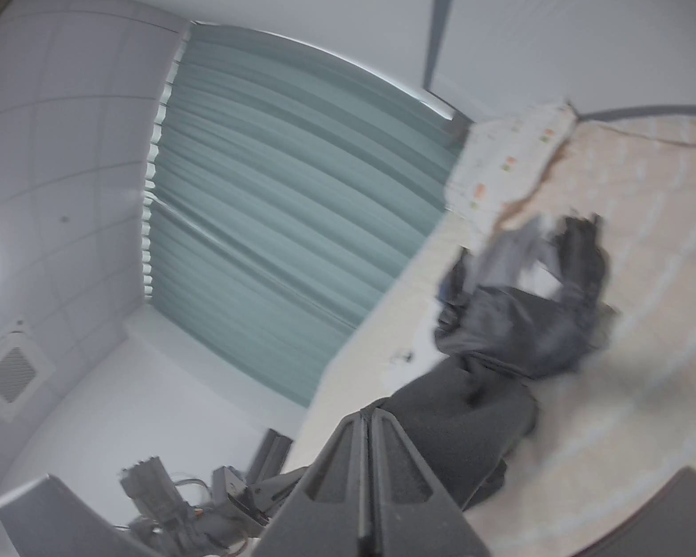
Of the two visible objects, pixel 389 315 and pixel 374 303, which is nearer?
pixel 389 315

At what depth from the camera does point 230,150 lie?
1590 millimetres

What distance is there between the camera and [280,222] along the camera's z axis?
176.8 centimetres

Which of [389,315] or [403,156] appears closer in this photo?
[389,315]

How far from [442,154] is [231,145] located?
1.55 m

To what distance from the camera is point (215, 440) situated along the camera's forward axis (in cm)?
213.8

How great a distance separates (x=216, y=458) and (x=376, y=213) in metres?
3.08

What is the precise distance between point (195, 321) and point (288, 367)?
134.2 cm

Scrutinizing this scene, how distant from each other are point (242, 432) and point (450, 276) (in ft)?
10.23

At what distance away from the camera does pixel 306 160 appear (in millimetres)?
1523

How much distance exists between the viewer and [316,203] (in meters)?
1.65

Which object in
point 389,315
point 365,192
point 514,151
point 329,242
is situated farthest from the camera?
point 329,242

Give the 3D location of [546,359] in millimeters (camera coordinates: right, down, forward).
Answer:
(246, 97, 214)

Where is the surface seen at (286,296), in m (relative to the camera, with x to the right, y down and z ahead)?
(-0.561, 0.163, 2.076)

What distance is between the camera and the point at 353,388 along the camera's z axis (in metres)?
0.94

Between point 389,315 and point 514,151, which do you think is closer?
point 514,151

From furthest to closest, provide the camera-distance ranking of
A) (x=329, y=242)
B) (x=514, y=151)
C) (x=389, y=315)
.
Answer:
(x=329, y=242) → (x=389, y=315) → (x=514, y=151)

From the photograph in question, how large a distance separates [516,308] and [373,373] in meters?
0.66

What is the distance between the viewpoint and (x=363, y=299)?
1907 millimetres

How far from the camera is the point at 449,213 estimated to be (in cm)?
106.4

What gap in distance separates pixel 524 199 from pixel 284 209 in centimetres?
158.5

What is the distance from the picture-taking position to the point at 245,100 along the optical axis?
1.40 meters

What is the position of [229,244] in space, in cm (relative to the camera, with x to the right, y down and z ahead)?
(-107.9, -31.5, 197.1)
